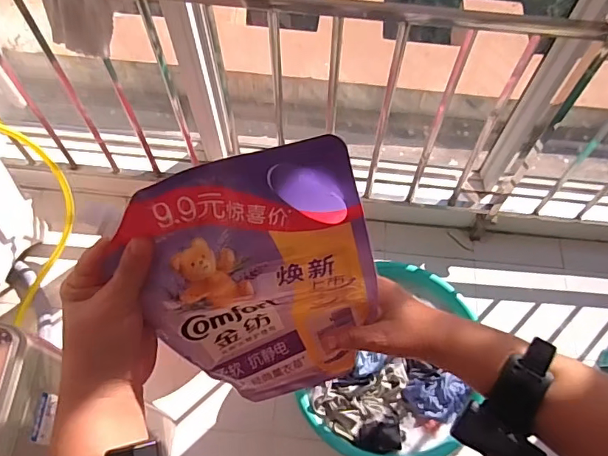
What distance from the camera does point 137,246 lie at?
0.334 meters

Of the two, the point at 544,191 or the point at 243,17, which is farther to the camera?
the point at 243,17

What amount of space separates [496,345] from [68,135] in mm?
1429

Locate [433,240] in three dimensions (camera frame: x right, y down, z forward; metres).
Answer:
(0.439, 0.041, 1.622)

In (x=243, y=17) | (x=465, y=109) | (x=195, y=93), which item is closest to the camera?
(x=195, y=93)

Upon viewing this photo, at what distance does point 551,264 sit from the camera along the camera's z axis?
5.199ft

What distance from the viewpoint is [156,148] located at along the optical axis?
1492 mm

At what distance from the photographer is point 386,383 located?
1.229 m

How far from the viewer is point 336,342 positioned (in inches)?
16.24

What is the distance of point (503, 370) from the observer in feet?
1.291

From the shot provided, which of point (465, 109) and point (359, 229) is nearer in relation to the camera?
point (359, 229)

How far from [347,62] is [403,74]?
24.3 centimetres

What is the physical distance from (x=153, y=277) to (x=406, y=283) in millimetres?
1061

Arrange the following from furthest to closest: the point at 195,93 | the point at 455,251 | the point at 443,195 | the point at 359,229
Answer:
the point at 455,251 → the point at 443,195 → the point at 195,93 → the point at 359,229

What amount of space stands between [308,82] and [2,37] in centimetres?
111.9

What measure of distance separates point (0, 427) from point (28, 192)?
1.154 meters

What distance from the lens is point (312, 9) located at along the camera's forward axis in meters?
1.888

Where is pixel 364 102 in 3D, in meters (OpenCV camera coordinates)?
(0.234, -0.482, 1.846)

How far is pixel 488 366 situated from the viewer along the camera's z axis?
39.9 centimetres

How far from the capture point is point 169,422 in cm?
132.5

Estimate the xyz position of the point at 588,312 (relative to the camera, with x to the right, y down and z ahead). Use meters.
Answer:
(0.898, 0.267, 1.493)

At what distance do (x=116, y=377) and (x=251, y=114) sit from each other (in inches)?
64.53

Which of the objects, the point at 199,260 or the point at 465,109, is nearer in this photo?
the point at 199,260
